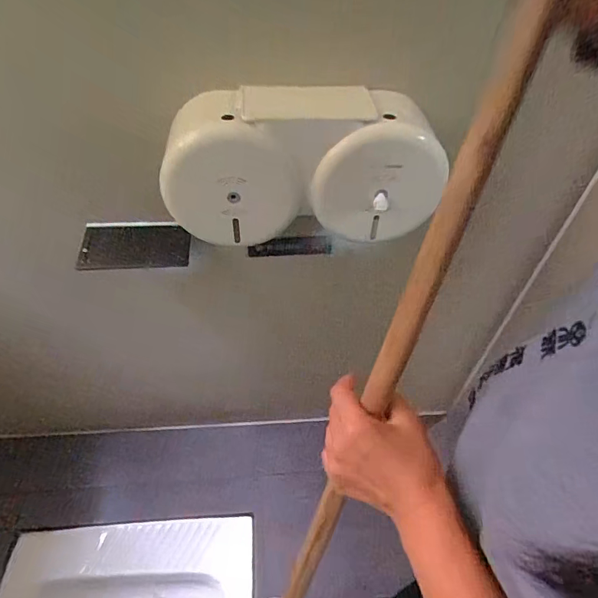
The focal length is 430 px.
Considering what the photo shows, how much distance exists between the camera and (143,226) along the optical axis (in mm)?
681

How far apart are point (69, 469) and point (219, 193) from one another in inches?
37.05

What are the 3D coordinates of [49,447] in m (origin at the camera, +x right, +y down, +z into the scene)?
(-0.648, 0.386, 1.110)

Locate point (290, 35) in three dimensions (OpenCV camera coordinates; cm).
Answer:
(-0.8, -26.1, 42.5)

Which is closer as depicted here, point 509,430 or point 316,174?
point 509,430

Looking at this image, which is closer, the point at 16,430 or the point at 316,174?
the point at 316,174

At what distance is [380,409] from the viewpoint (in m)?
0.333

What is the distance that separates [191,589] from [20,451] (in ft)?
1.811

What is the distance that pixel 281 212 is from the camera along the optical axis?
1.873 ft

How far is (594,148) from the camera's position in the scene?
0.680m

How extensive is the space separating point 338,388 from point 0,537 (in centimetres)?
108.6

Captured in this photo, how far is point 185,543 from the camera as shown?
1.028 m

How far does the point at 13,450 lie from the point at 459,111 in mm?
1266

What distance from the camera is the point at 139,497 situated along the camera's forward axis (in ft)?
3.604

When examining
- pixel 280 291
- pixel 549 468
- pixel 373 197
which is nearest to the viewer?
pixel 549 468

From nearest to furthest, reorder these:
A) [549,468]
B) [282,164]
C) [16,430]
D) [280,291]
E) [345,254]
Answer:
[549,468] < [282,164] < [345,254] < [280,291] < [16,430]

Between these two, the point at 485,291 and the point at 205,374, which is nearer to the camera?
the point at 485,291

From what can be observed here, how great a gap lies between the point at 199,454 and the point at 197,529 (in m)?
0.195

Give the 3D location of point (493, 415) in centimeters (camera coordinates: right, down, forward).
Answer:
(14.5, 8.7, 31.8)

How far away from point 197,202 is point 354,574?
84.6cm

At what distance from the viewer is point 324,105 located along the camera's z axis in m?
0.596

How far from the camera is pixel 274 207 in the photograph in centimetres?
56.4

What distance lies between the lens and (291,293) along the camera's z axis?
89.7 centimetres
